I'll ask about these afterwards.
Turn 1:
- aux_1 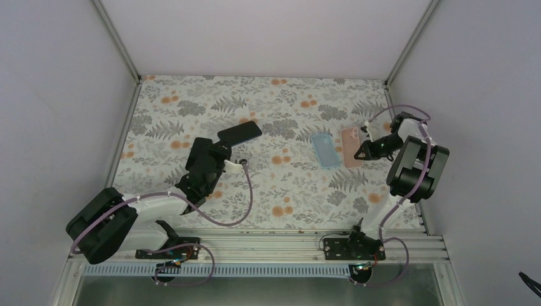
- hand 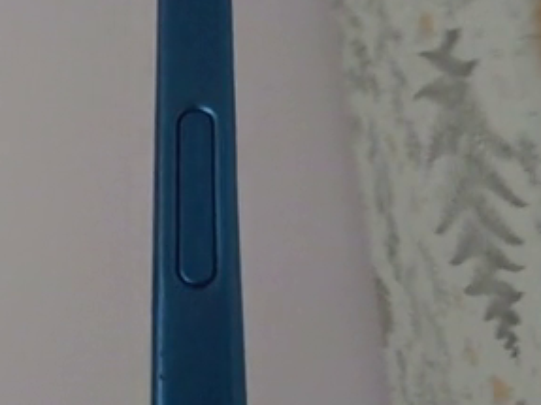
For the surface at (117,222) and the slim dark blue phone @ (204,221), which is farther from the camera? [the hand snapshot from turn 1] surface at (117,222)
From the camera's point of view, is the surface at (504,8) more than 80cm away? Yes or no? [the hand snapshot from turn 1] no
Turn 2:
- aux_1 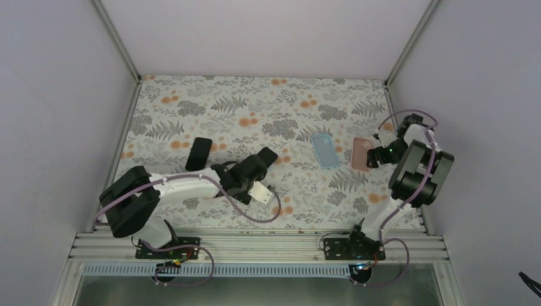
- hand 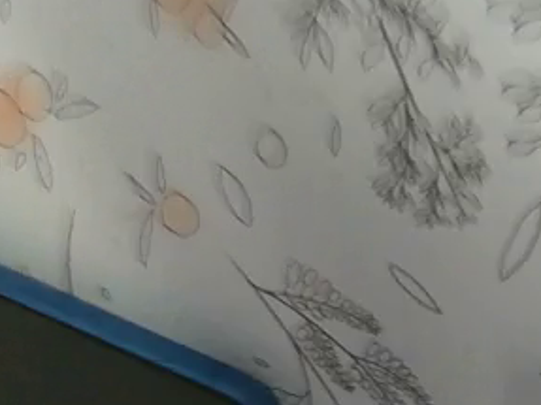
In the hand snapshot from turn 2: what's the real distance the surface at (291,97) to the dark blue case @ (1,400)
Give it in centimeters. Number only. 9.4
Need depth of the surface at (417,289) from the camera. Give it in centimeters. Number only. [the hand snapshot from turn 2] 13.4
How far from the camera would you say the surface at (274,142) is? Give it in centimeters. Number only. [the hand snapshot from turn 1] 55.5
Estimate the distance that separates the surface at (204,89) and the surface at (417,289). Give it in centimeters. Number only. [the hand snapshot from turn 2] 4.8
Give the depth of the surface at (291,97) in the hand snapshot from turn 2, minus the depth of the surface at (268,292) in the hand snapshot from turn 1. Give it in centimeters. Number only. -43.9
